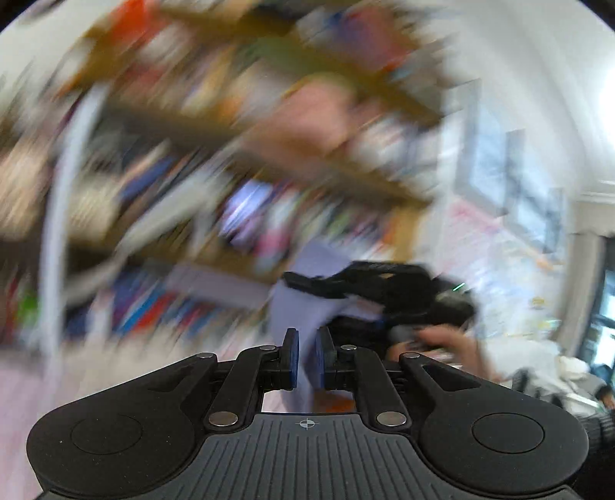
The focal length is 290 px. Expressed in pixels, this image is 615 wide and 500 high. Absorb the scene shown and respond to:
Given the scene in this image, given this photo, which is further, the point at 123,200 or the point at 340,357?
the point at 123,200

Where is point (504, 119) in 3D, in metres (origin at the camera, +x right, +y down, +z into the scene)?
(1.281, -0.954, 1.380)

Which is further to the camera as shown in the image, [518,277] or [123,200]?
[518,277]

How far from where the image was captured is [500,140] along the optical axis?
1.403 meters

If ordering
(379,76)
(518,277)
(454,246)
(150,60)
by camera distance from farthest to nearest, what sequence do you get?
(518,277) > (454,246) > (379,76) > (150,60)

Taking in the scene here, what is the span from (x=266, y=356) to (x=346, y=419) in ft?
0.146

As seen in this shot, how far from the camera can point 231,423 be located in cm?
5.7

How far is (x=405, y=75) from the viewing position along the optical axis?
652mm

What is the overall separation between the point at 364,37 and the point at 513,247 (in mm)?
1683

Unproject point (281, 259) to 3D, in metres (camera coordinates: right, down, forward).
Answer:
(-0.064, -0.013, 0.662)

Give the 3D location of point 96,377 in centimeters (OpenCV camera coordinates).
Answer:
(-42.2, 22.2, 42.3)

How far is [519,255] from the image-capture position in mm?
1658

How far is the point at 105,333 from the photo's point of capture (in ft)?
1.579

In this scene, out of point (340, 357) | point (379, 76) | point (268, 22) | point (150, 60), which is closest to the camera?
point (340, 357)

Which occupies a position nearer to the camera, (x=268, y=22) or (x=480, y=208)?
(x=268, y=22)

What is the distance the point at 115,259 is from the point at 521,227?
2.250m

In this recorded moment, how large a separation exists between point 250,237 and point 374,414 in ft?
1.966

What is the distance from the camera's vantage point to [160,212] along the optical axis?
52.5 cm

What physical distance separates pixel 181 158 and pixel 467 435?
648mm

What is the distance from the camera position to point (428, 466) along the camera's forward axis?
43mm

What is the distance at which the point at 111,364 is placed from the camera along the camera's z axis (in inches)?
17.93

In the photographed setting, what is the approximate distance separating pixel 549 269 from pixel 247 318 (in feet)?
9.009

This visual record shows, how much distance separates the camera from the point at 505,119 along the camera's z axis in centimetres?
138.3
